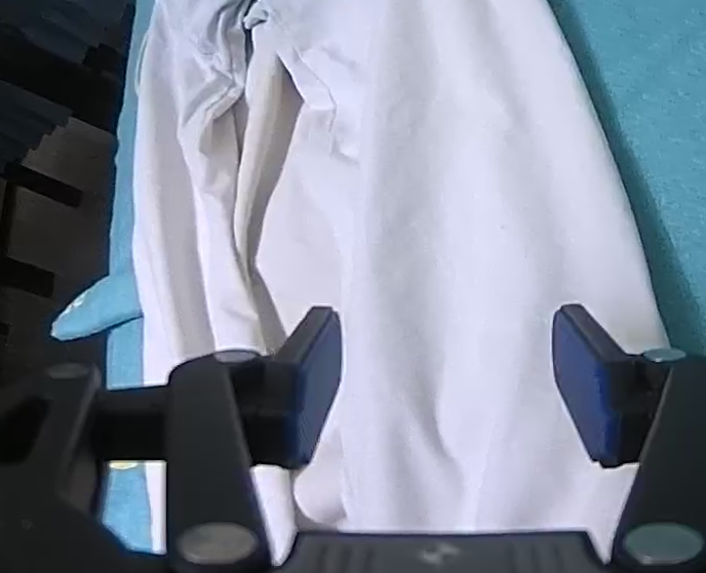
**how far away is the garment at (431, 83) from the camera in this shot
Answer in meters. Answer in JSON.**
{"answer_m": 0.299}

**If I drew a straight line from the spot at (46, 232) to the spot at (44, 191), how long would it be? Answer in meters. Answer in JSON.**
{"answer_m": 0.171}

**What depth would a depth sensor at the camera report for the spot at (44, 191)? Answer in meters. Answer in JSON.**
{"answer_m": 1.620}

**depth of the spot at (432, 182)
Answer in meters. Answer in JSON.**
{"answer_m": 0.291}

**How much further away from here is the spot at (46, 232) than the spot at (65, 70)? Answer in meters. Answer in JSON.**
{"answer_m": 0.768}

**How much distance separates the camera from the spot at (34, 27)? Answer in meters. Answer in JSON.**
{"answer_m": 1.167}

